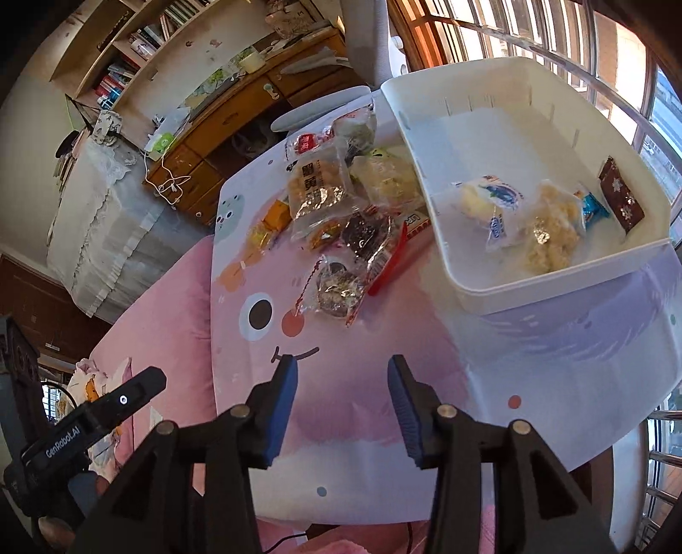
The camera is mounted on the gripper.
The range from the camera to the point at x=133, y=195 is 101.2 centimeters.
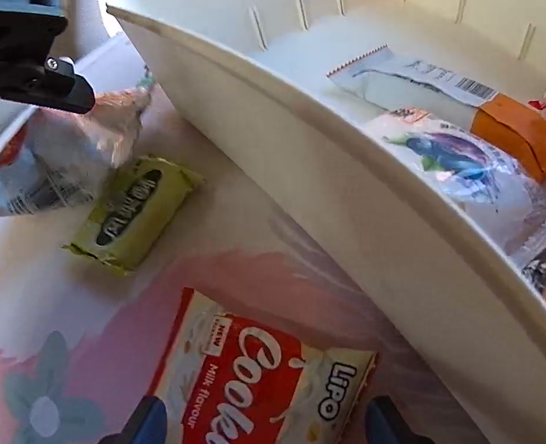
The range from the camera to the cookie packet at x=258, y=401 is 10.9 centimeters.
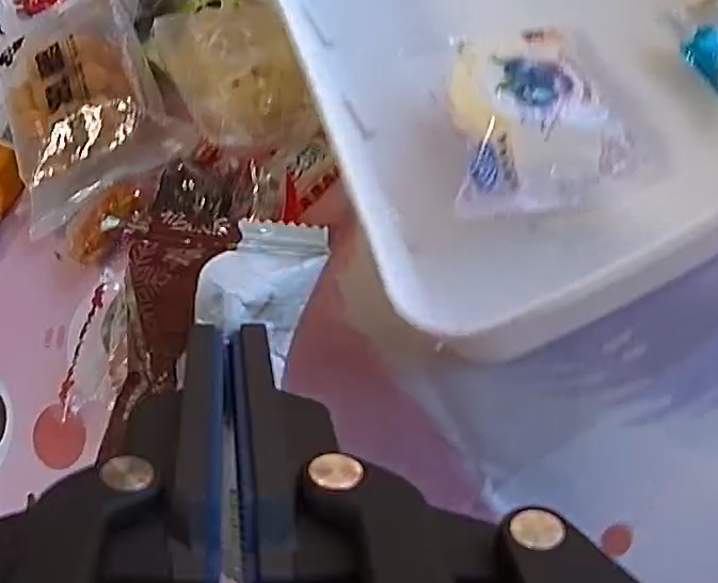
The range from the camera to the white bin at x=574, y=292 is 16.9 centimeters.
